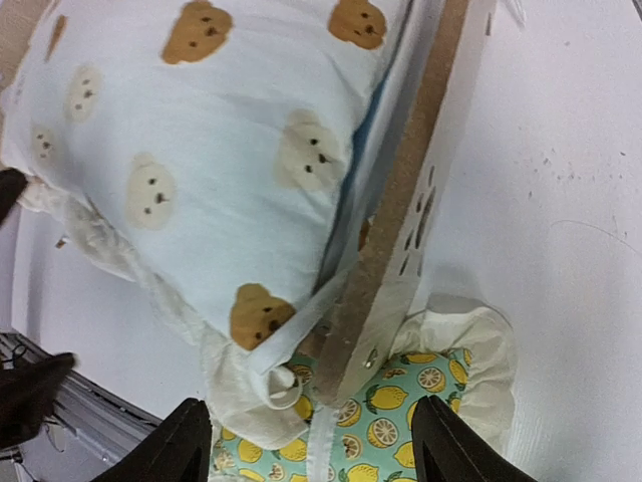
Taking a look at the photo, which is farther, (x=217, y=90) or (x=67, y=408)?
(x=67, y=408)

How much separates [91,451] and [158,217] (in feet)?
1.607

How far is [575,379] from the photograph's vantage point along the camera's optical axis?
8.16 inches

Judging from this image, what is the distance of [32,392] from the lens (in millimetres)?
109

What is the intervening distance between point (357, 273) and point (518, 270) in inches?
7.01

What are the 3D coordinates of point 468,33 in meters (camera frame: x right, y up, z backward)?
(0.083, 0.112, -0.149)

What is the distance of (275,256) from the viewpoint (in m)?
0.156

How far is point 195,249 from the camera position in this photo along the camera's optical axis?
0.159 m

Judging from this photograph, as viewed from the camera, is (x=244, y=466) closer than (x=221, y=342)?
No

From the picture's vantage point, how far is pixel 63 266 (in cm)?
47.8

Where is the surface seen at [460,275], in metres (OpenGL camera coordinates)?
(0.117, -0.027, -0.257)

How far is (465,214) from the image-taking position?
26.1 centimetres

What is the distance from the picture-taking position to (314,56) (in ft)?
0.501

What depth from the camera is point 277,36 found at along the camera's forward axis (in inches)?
5.79

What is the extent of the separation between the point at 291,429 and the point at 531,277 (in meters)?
0.213

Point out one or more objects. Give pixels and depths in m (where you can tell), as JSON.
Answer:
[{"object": "end board", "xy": [401, 241], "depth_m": 0.139}, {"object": "cushion tie", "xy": [291, 341]}]

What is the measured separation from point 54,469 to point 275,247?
0.742 meters
